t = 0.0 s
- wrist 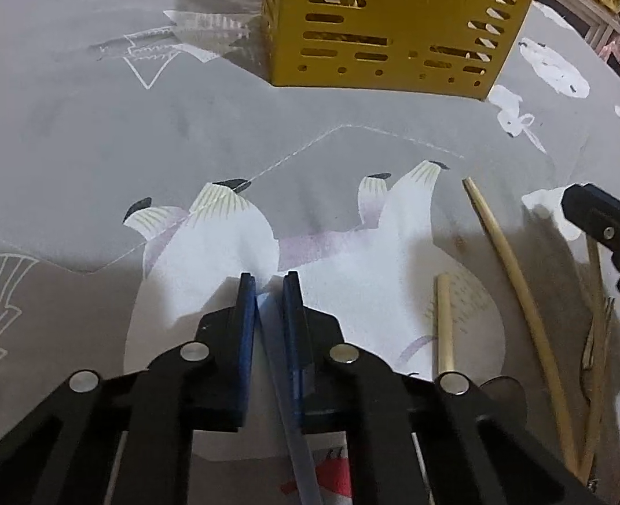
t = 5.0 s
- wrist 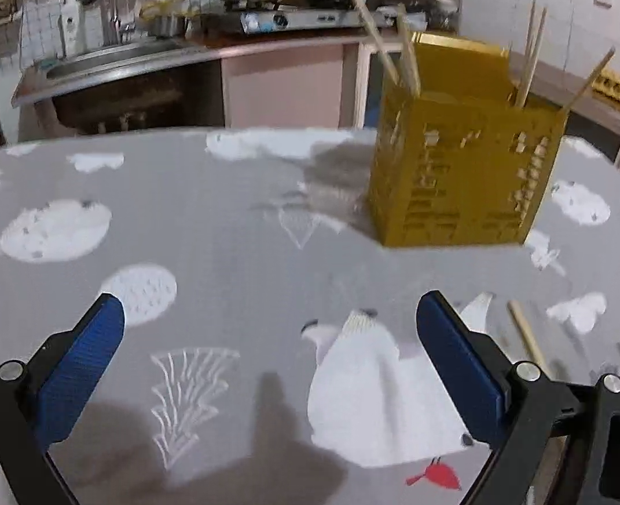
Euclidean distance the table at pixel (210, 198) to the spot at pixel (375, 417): 9.4 in
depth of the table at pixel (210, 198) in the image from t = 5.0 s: 12.8 in
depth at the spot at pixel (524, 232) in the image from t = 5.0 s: 11.7 in
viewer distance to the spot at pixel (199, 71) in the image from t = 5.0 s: 39.0 in
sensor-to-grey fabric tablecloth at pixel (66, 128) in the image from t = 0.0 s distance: 5.6 in
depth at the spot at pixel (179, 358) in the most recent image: 8.0 in
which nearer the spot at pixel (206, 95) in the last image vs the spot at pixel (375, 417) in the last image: the spot at pixel (375, 417) in the last image
